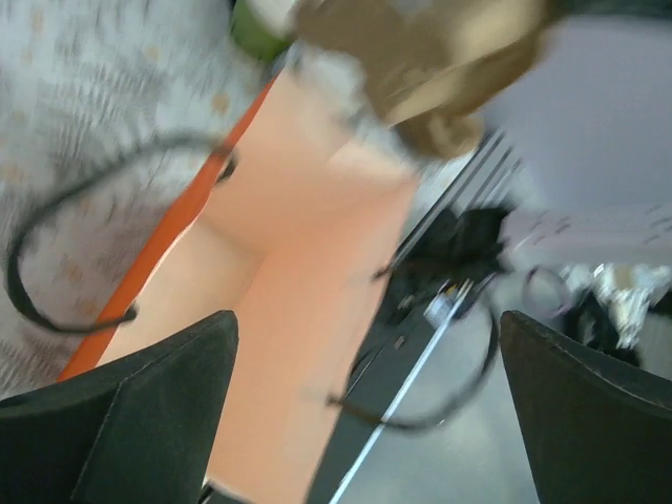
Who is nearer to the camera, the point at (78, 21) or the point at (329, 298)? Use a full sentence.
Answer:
From the camera's viewpoint, the closer of the point at (78, 21) and the point at (329, 298) is the point at (329, 298).
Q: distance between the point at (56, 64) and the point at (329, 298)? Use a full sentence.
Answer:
The estimated distance from the point at (329, 298) to the point at (56, 64) is 35.7 cm.
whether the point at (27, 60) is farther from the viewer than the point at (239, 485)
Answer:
Yep.
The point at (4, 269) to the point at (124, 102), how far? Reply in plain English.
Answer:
Straight-line distance, the point at (4, 269) to the point at (124, 102): 19.0 cm.
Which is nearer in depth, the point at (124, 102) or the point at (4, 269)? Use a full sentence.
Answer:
From the camera's viewpoint, the closer of the point at (124, 102) and the point at (4, 269) is the point at (4, 269).
